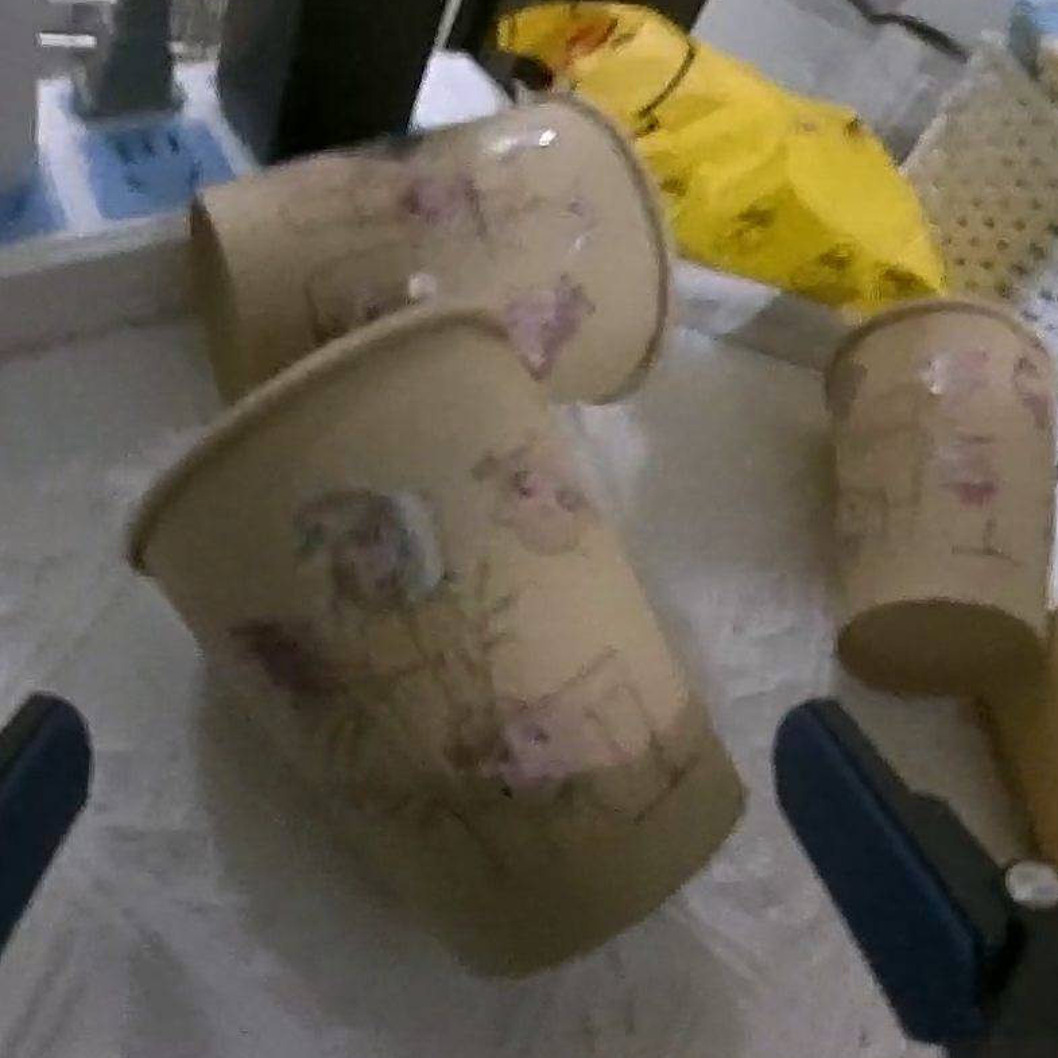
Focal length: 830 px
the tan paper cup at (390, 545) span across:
55 mm.
